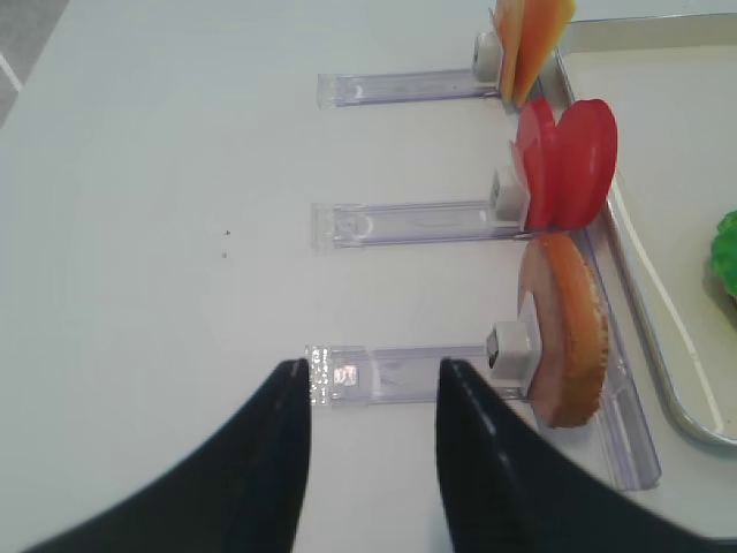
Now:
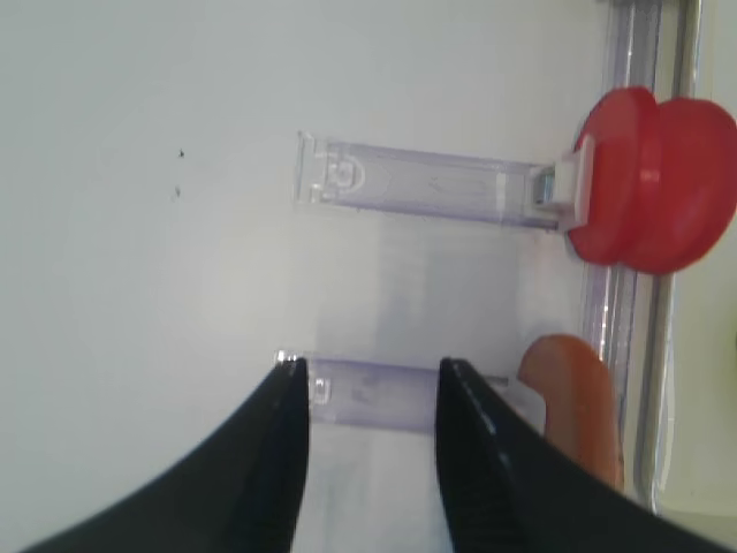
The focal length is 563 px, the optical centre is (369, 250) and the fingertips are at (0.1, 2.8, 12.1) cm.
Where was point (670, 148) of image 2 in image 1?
[570, 133]
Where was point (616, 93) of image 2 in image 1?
[525, 115]
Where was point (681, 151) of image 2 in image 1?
[576, 128]
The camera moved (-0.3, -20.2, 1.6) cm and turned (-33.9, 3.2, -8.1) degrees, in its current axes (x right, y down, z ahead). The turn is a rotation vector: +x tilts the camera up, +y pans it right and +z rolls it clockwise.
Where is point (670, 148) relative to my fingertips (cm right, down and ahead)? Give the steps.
Same point in image 1: (570, 133)
Lens distortion: small
Corrected for the turn = (570, 133) rotated by (33.9, -3.2, 8.1) degrees = (649, -268)
Parallax in y = -268 - 148 = -416 px
Pixels from centre = -268 - 250 = -518 px
Depth = (focal length * move down - pixels from centre * move ahead) / parallax = (563 * (-20.2) - (-518) * 1.6) / (-416) = (-11372.6 - (-828.8)) / (-416) = -10543.8 / (-416) = 25.3 cm
Right of the camera = (x - centre x) * depth / focal length = (670 - 369) * 25.3 / 563 = 13.5 cm
Down from the camera = (y - centre y) * depth / focal length = (148 - 250) * 25.3 / 563 = -4.6 cm
From the fingertips = (right, down, depth) - fingertips = (13.5, -4.6, 25.3) - (0.1, 2.8, 12.1) = (13.4, -7.4, 13.2) cm
Between the fingers? no
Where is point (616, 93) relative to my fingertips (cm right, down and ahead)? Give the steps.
Same point in image 1: (525, 115)
Lens distortion: small
Corrected for the turn = (525, 115) rotated by (33.9, -3.2, 8.1) degrees = (601, -314)
Parallax in y = -314 - 93 = -407 px
Pixels from centre = -314 - 250 = -564 px
Depth = (focal length * move down - pixels from centre * move ahead) / parallax = (563 * (-20.2) - (-564) * 1.6) / (-407) = (-11372.6 - (-902.4)) / (-407) = -10470.2 / (-407) = 25.7 cm
Right of the camera: about 11.2 cm
Down from the camera: about -7.1 cm
From the fingertips = (right, down, depth) - fingertips = (11.2, -7.1, 25.7) - (0.1, 2.8, 12.1) = (11.1, -9.9, 13.6) cm
Between the fingers? no
